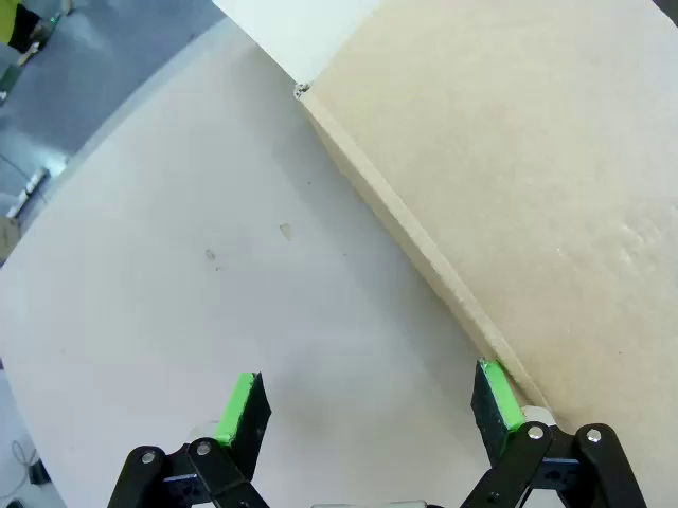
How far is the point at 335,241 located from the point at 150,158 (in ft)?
0.584

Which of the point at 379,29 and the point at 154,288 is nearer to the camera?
the point at 379,29

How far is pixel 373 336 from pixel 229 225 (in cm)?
12.7

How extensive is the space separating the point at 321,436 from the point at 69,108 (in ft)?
6.289

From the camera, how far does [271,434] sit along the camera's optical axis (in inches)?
9.59

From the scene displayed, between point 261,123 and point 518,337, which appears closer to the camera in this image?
point 518,337

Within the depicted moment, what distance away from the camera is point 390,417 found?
231 millimetres

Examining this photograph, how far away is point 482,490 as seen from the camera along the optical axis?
0.230ft

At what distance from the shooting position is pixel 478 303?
151 mm

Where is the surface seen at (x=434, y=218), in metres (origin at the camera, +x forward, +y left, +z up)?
(0.156, -0.040, 0.017)

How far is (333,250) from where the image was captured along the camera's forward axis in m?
0.252

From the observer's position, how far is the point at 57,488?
277 mm

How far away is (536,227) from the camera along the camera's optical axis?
0.454 feet

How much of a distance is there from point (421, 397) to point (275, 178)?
0.178 metres

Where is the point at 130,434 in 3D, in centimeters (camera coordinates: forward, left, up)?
(26.5, 17.3, -14.6)

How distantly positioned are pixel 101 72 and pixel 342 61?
182.3cm

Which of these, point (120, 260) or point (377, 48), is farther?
point (120, 260)

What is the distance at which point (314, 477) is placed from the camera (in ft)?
0.770

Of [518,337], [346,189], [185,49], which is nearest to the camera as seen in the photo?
[518,337]

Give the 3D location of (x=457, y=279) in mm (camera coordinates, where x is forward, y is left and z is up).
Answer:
(156, -50, -8)

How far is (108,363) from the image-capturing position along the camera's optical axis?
27.6cm

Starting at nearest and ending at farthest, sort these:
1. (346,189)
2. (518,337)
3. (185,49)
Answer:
(518,337) < (346,189) < (185,49)

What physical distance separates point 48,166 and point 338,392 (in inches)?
72.54
